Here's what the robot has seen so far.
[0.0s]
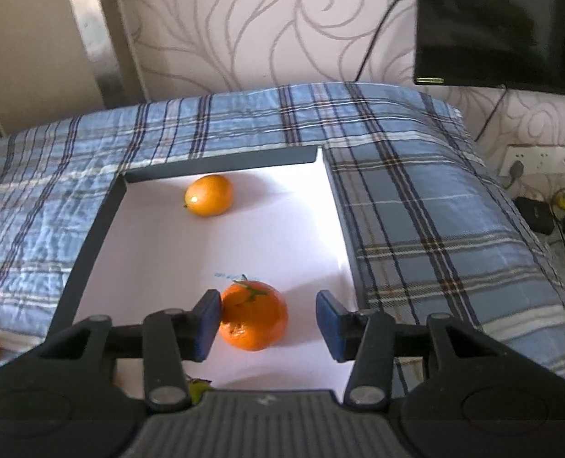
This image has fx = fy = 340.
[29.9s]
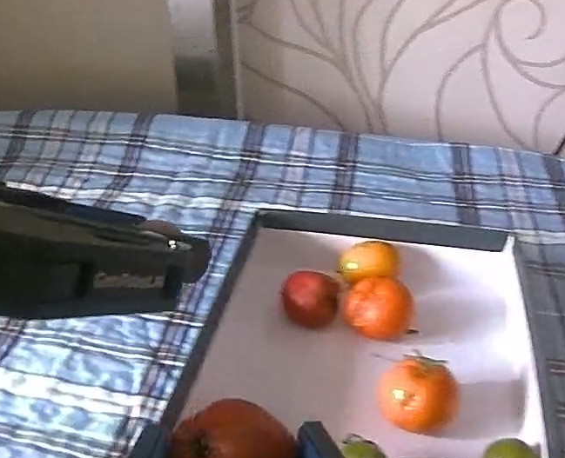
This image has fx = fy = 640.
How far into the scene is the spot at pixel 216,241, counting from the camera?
0.467 m
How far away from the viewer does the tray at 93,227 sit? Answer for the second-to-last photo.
0.216 m
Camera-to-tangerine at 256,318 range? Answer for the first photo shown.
0.144 m
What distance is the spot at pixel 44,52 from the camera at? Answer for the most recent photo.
0.706 m
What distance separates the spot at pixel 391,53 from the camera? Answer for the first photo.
0.495 m
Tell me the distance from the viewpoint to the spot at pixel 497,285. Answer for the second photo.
0.394 m
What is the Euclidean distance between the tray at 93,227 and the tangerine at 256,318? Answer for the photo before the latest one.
0.148 m
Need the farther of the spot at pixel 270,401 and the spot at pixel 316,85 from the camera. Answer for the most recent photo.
the spot at pixel 316,85
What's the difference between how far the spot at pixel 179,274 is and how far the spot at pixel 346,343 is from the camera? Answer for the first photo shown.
0.131 m
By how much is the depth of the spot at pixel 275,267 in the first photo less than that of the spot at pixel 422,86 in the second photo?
0.468 m
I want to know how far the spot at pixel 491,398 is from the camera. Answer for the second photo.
0.324 m
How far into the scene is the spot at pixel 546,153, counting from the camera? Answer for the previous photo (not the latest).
0.622 m
